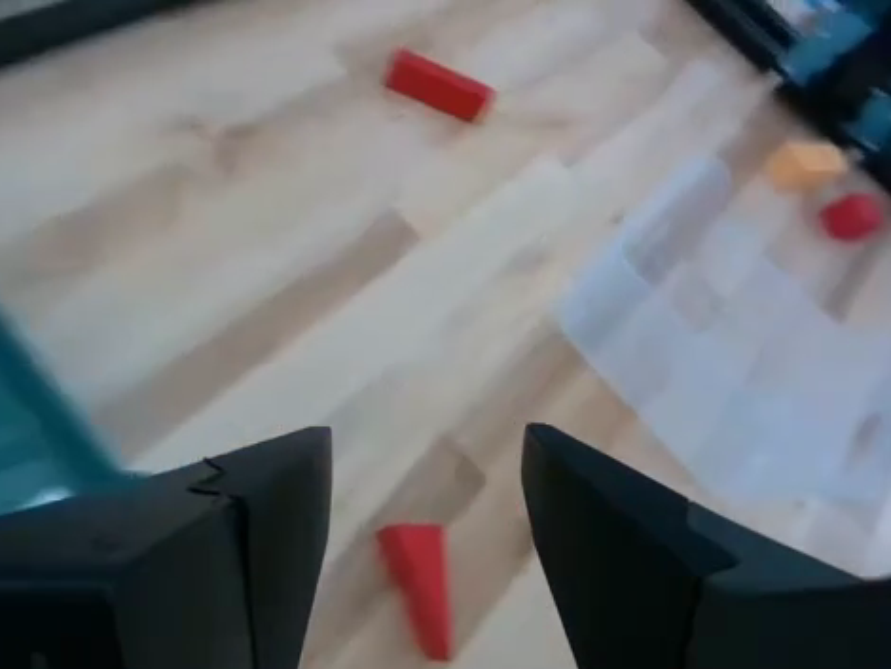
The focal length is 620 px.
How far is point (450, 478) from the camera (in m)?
0.334
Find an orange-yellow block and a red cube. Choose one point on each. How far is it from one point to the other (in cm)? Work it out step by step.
Orange-yellow block: at (808, 163), depth: about 53.0 cm
Red cube: at (850, 216), depth: about 52.9 cm
Gap across the image: about 5.9 cm
Depth gap = 53.0 - 52.9 = 0.1 cm
Straight-line distance = sqrt(gap across the image^2 + depth gap^2) = sqrt(5.9^2 + 0.1^2) = 5.9 cm
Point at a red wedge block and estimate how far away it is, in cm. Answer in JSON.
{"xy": [412, 541], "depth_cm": 28.4}
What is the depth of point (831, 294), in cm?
51.2
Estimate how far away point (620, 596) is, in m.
0.071
